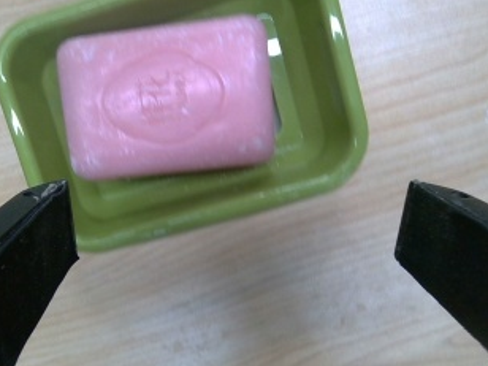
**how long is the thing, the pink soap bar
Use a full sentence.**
From one end to the other, the pink soap bar is roughly 76 millimeters.

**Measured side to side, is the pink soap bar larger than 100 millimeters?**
no

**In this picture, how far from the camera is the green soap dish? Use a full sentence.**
The depth at the green soap dish is 130 millimeters.

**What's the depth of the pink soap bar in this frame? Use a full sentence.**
The camera sees the pink soap bar at a depth of 121 millimeters.

